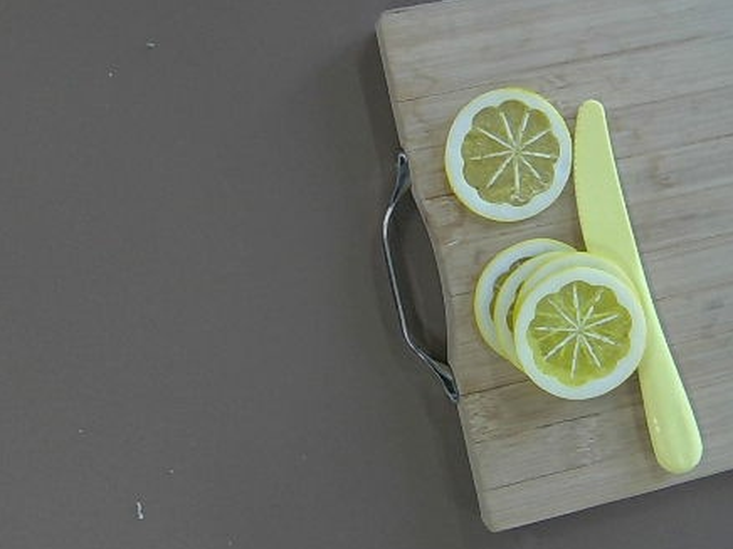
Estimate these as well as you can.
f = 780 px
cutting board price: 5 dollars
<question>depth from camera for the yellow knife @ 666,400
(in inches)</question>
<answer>14</answer>
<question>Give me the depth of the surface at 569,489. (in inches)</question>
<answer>14</answer>
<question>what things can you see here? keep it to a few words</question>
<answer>lemon slices, yellow knife, wooden cutting board</answer>
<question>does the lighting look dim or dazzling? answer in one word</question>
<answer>dim</answer>
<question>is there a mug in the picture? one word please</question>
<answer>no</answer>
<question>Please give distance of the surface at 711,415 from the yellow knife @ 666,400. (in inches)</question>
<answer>1</answer>
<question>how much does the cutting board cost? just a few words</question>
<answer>5 dollars</answer>
